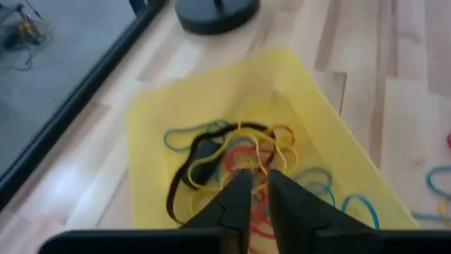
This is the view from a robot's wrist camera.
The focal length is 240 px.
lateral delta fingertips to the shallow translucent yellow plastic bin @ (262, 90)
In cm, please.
right: 2.1

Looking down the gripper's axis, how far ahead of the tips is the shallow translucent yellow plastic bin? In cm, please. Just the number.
20.9

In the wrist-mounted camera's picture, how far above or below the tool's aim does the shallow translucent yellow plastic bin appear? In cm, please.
up: 0.7

